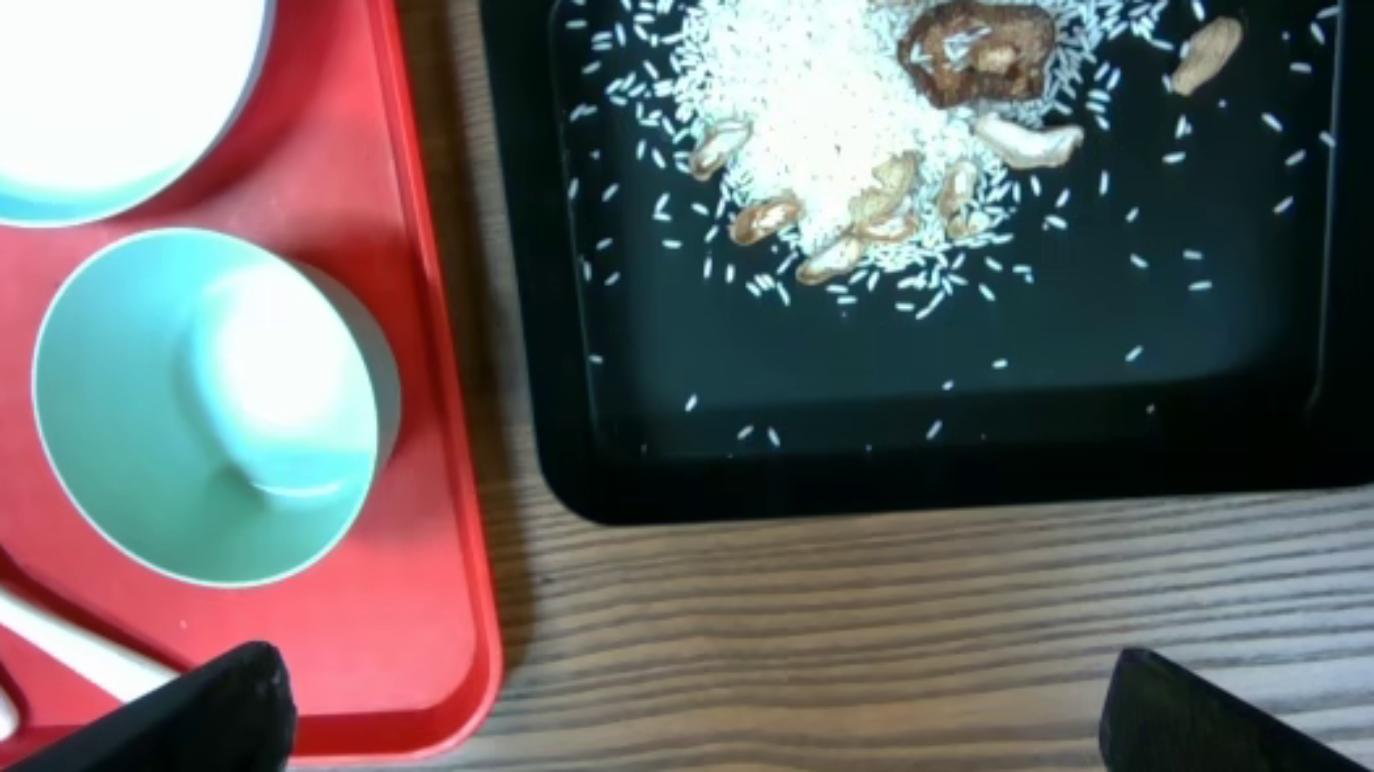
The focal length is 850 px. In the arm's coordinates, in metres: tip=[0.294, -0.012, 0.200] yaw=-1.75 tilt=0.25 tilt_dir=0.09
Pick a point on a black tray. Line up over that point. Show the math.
Black tray: pixel (1275, 396)
Going straight down, the gripper lands at: (739, 369)
Error right in the picture ~ 0.179 m
Error up in the picture ~ -0.004 m
Picture right, in the arm's axes = (cos(yaw), sin(yaw)) = (cos(-1.75), sin(-1.75)) = (-0.178, -0.984)
Picture up, in the arm's axes = (-sin(yaw), cos(yaw)) = (0.984, -0.178)
Move = error right * picture right + error up * picture up = 0.179 * (-0.178, -0.984) + (-0.004) * (0.984, -0.178) = (-0.036, -0.175) m
Goal = tip + move = (0.294, -0.012) + (-0.036, -0.175) = (0.258, -0.187) m
Length of the move = sqrt((-0.036)**2 + (-0.175)**2) = 0.179 m
Lined up to begin with (within 0.02 m)? 0.179 >= 0.02, so no
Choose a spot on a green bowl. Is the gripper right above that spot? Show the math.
Green bowl: pixel (218, 388)
Going straight down, the gripper lands at: (739, 369)
Error right in the picture ~ -0.196 m
Error up in the picture ~ -0.012 m
Picture right, in the arm's axes = (cos(yaw), sin(yaw)) = (cos(-1.75), sin(-1.75)) = (-0.178, -0.984)
Picture up, in the arm's axes = (-sin(yaw), cos(yaw)) = (0.984, -0.178)
Move = error right * picture right + error up * picture up = -0.196 * (-0.178, -0.984) + (-0.012) * (0.984, -0.178) = (0.023, 0.195) m
Goal = tip + move = (0.294, -0.012) + (0.023, 0.195) = (0.317, 0.183) m
Length of the move = sqrt(0.023**2 + 0.195**2) = 0.196 m
Lined up (within 0.02 m)? 0.196 >= 0.02, so no
